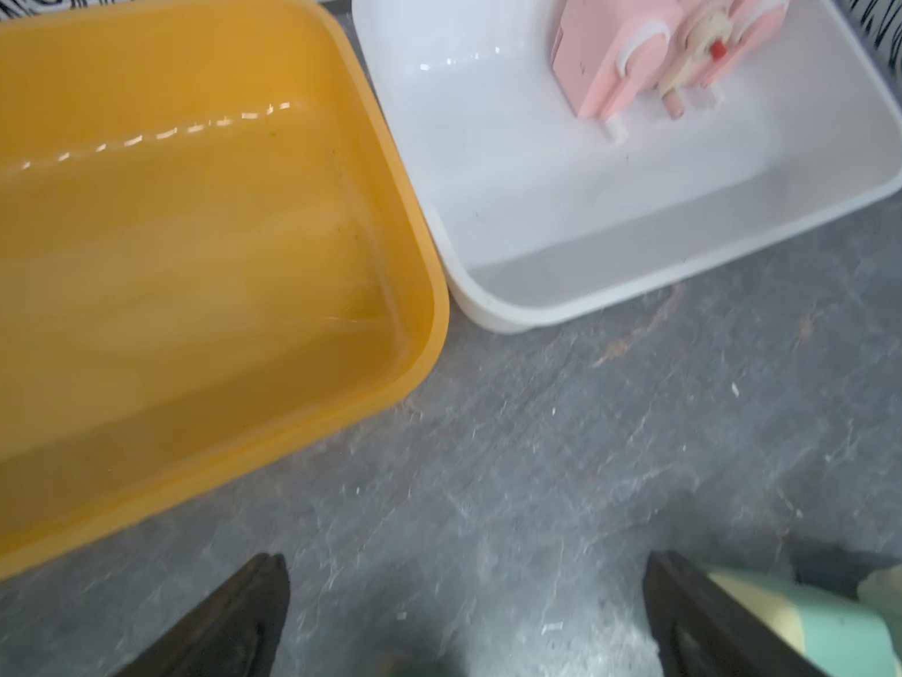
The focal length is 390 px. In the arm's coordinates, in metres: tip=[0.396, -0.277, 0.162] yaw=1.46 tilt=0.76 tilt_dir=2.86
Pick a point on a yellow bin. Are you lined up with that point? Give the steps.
Yellow bin: pixel (181, 296)
Spot straight below the gripper: (425, 506)
Gap right in the image ≈ -0.158 m
Gap up in the image ≈ 0.121 m
Image right, in the arm's axes = (cos(yaw), sin(yaw)) = (cos(1.46), sin(1.46)) = (0.111, 0.994)
Image up, in the arm's axes = (-sin(yaw), cos(yaw)) = (-0.994, 0.111)
Move = gap right · image right + gap up · image up = -0.158 · (0.111, 0.994) + 0.121 · (-0.994, 0.111) = (-0.138, -0.144) m
Goal = tip + move = (0.396, -0.277) + (-0.138, -0.144) = (0.258, -0.421) m
Distance to move = √((-0.138)² + (-0.144)²) = 0.199 m
Lined up (within 0.02 m)? 0.199 ≥ 0.02, so no
